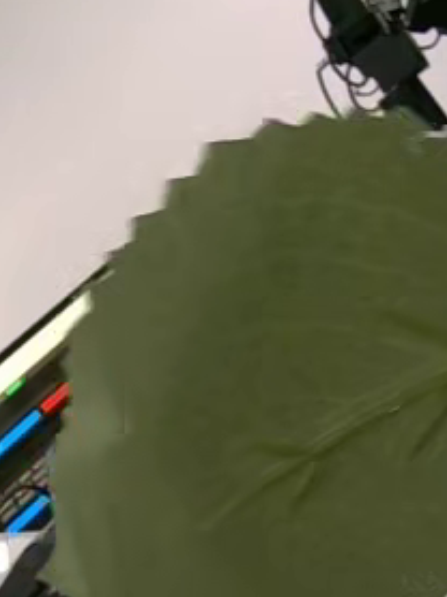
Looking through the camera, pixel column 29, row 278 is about 227.2 centimeters away.
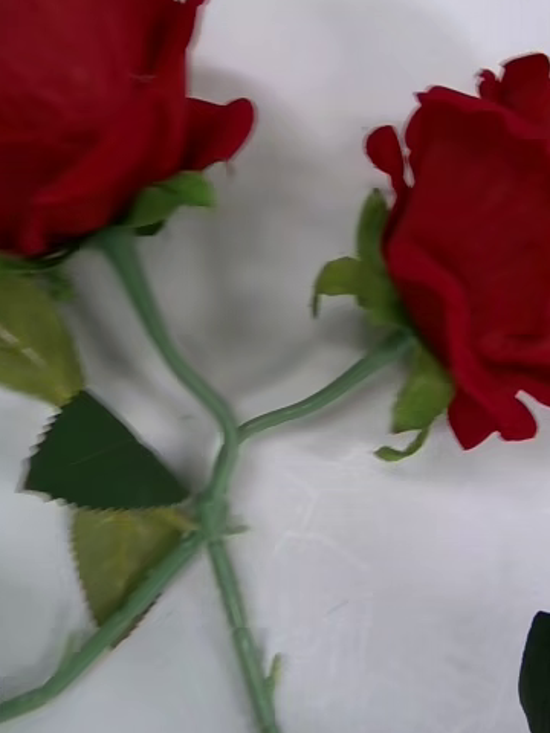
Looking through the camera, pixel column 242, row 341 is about 17.5 centimeters away.
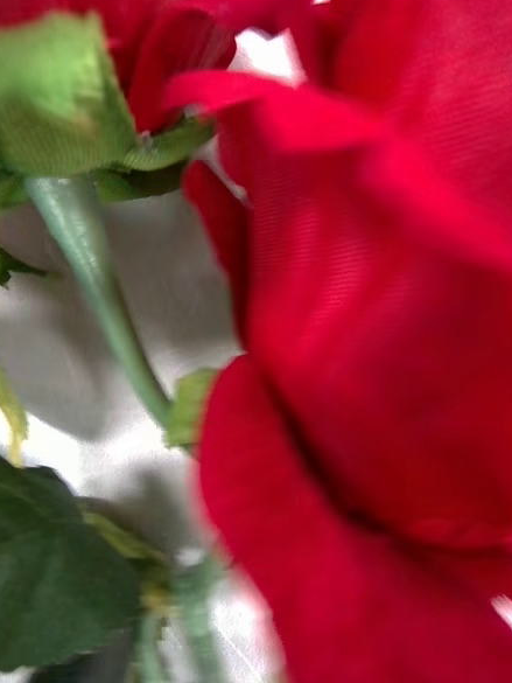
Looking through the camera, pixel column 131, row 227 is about 9.4 centimeters away.
